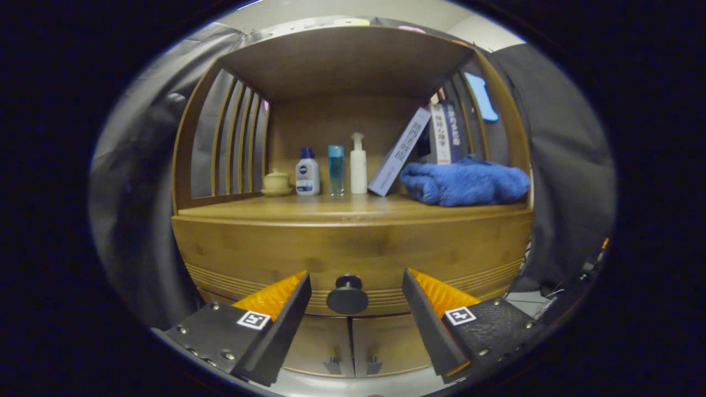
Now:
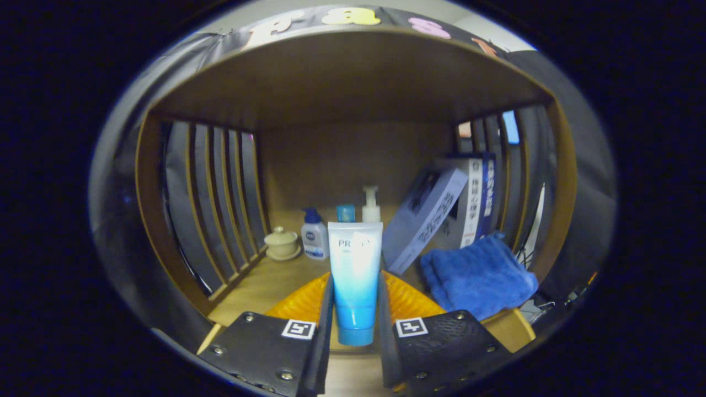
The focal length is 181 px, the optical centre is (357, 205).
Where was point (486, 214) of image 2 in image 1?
[456, 143]
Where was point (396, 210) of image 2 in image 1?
[381, 159]
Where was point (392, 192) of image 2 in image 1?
[377, 146]
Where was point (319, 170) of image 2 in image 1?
[317, 128]
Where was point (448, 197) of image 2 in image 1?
[416, 125]
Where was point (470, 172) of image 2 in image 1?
[432, 110]
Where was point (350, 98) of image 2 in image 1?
[343, 73]
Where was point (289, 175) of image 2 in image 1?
[292, 133]
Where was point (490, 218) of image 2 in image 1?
[460, 148]
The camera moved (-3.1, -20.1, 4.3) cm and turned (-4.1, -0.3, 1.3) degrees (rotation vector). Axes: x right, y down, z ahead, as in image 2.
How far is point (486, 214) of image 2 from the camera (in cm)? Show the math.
In image 1: (456, 143)
Lens distortion: too large to triangulate
Estimated depth: about 27.7 cm
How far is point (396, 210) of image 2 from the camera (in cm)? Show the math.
In image 1: (381, 159)
Lens distortion: too large to triangulate
Estimated depth: about 45.2 cm
